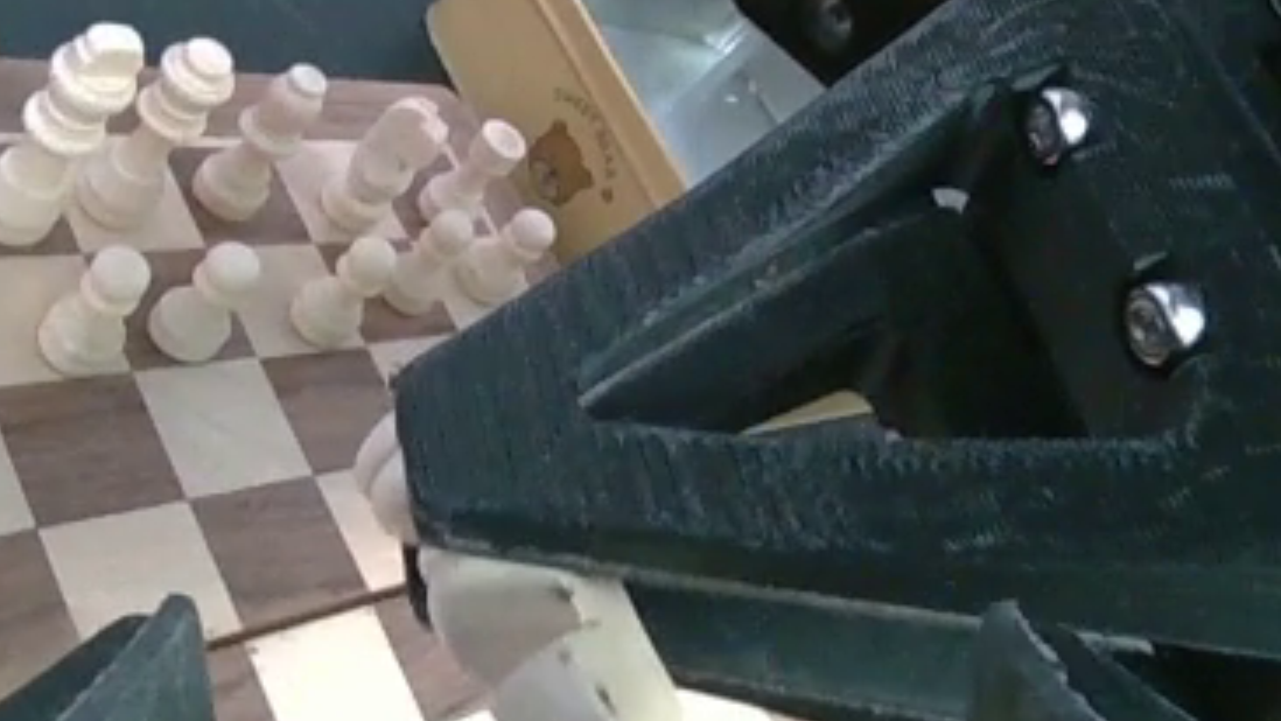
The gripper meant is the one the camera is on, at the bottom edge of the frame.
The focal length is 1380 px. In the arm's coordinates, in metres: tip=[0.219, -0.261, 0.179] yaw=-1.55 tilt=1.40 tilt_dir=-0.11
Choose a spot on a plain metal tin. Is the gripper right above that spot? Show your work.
Plain metal tin: at (589, 50)
Spot straight below the gripper: below the picture
Gap right in the picture: about 0.076 m
Gap up in the picture: about 0.310 m
Picture right, in the arm's axes = (cos(yaw), sin(yaw)) = (cos(-1.55), sin(-1.55)) = (0.021, -1.000)
Picture up, in the arm's axes = (-sin(yaw), cos(yaw)) = (1.000, 0.021)
Move = gap right * picture right + gap up * picture up = 0.076 * (0.021, -1.000) + 0.310 * (1.000, 0.021) = (0.312, -0.069) m
Goal = tip + move = (0.219, -0.261) + (0.312, -0.069) = (0.531, -0.330) m
Distance to move = sqrt(0.312^2 + (-0.069)^2) = 0.320 m
Lined up (within 0.02 m)? 0.320 >= 0.02, so no
